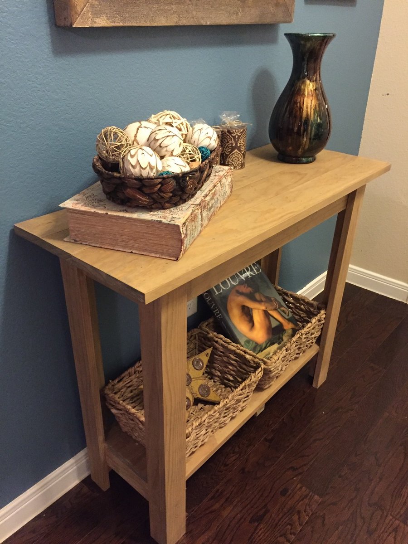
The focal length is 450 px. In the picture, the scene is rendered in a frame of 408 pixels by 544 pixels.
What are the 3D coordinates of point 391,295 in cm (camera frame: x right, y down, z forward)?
(91, 12, 217)

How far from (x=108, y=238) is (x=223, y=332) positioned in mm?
730

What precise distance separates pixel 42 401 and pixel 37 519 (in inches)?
13.8

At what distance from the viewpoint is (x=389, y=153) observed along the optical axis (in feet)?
6.38

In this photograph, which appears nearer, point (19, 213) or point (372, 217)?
point (19, 213)

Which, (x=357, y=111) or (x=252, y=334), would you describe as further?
(x=357, y=111)

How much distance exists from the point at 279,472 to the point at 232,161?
90 cm

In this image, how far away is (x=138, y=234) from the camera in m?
0.76

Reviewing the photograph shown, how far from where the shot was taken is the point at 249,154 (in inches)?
53.1

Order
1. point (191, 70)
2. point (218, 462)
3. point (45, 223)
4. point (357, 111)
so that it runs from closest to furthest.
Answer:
point (45, 223) < point (191, 70) < point (218, 462) < point (357, 111)

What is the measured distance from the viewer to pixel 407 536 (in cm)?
116

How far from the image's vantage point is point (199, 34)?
3.57ft

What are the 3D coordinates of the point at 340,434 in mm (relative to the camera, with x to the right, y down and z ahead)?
(438, 524, 1443)

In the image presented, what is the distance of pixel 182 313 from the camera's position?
2.68ft

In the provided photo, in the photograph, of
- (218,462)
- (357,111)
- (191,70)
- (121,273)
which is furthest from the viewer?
(357,111)

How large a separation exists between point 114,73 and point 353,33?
44.5 inches

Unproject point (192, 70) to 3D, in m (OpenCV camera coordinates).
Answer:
(-0.03, -0.50, 1.11)

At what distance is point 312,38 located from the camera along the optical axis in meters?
1.13

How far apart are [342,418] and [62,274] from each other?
1.06 meters

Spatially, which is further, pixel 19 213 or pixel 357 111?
pixel 357 111

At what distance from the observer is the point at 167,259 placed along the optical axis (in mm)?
755

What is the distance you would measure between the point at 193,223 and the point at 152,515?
0.74m

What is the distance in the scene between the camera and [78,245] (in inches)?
31.3
